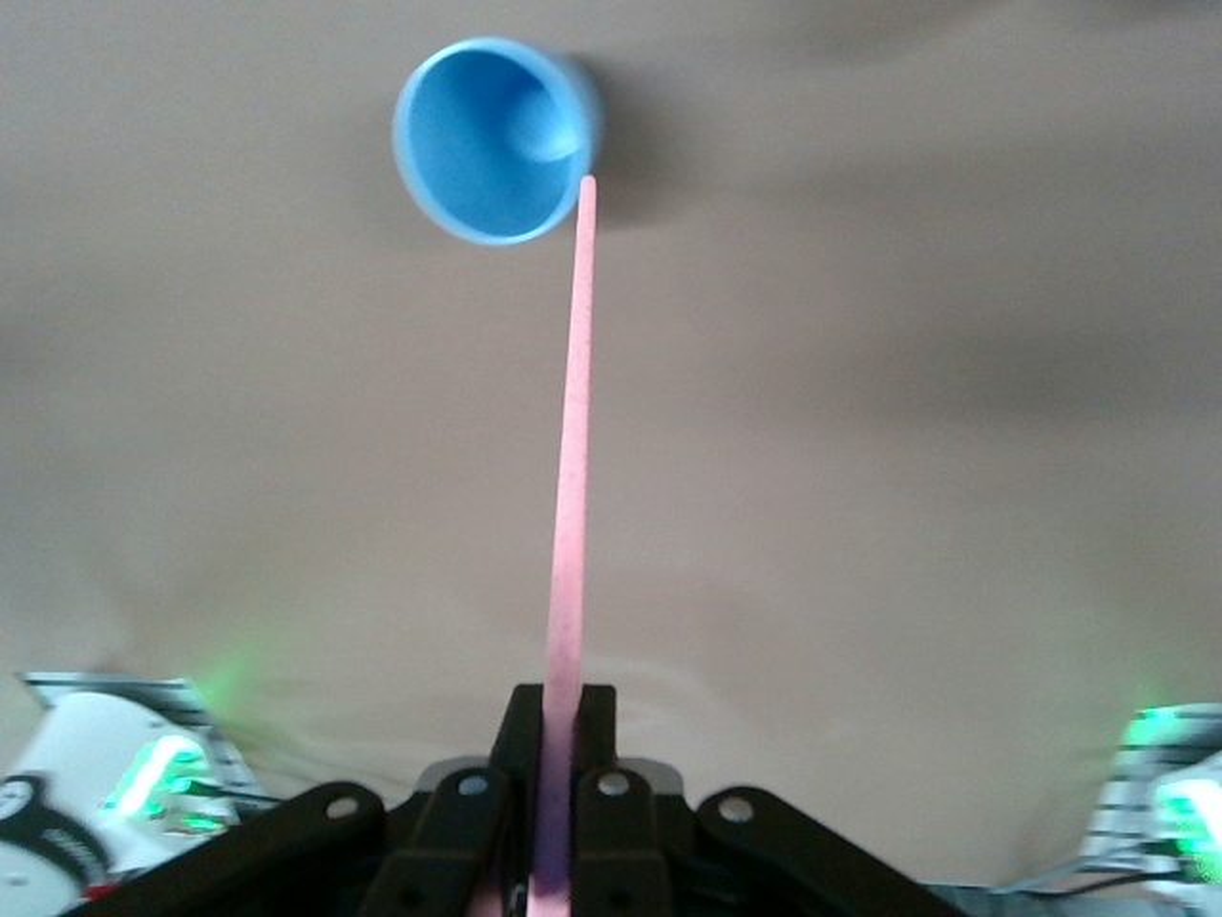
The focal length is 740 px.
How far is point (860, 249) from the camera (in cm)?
40.1
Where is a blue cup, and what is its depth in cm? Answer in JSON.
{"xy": [499, 115], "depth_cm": 36.9}
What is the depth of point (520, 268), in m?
0.433
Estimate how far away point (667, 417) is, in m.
0.474
